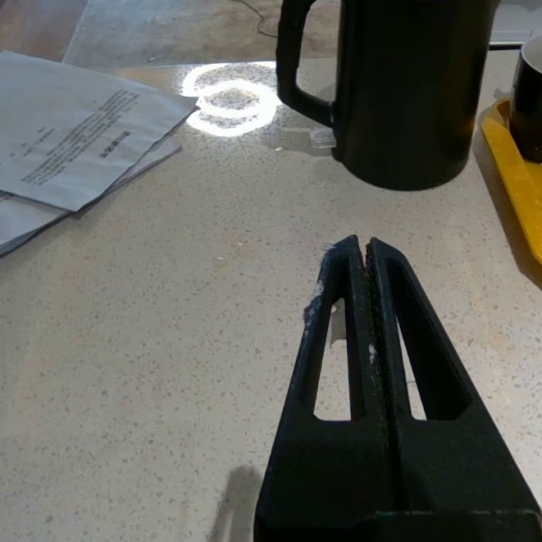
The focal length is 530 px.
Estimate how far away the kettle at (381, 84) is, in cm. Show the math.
Actual span ≈ 17.6 cm
Edge pixels: (278, 84), (480, 84)
Apparent span = 480 − 278 = 202 px
Distance = focal length × actual span ÷ apparent span = 530 × 17.6 ÷ 202 = 46.2 cm
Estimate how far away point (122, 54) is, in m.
2.196
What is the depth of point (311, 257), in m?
0.457
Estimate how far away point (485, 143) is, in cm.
54.7
